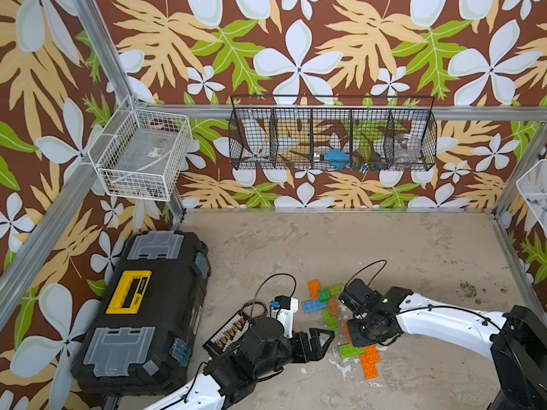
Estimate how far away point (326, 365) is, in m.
0.88
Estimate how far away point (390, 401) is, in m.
0.83
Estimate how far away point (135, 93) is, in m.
0.93
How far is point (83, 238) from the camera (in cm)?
77.7
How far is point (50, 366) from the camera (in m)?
0.68
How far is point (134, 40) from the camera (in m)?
0.83
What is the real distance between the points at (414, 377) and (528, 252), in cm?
60.2
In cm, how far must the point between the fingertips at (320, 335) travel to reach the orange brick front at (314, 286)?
23.3
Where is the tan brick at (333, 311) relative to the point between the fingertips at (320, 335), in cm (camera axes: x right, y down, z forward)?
3.7, -2.7, 15.7
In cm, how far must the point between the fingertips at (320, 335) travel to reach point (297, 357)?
10.2
